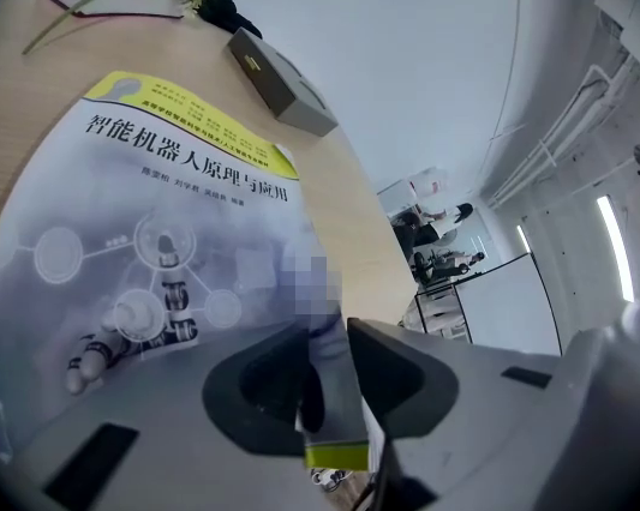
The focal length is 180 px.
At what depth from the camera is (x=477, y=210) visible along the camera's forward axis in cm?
374.7

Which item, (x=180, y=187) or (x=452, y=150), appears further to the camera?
(x=452, y=150)

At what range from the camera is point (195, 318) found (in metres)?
0.088

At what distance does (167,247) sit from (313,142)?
1.107 ft

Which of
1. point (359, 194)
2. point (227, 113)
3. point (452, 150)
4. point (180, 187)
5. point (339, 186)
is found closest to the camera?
point (180, 187)

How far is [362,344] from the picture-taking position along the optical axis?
0.086 m

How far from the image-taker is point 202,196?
0.105 meters

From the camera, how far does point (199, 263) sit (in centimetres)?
9.9

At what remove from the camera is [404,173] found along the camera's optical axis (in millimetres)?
1871

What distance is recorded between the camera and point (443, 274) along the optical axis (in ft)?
9.377

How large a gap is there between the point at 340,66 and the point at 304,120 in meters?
0.739

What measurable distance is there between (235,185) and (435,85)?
1481 mm

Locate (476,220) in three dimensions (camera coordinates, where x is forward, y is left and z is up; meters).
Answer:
(3.750, -4.049, 0.810)

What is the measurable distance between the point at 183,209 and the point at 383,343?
13.2 centimetres

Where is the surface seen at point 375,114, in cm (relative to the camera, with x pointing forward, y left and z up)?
(95.2, -36.5, 92.5)

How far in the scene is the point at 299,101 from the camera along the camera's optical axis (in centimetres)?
21.6

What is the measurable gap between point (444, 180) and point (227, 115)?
2.574 meters

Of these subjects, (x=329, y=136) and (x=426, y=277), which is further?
(x=426, y=277)

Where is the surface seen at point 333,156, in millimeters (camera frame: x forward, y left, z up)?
(380, -30, 229)

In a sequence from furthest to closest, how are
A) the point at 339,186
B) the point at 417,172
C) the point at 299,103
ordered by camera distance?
the point at 417,172, the point at 339,186, the point at 299,103

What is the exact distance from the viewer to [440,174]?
1884mm

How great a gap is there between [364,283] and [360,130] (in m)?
1.247

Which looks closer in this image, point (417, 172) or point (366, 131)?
point (366, 131)
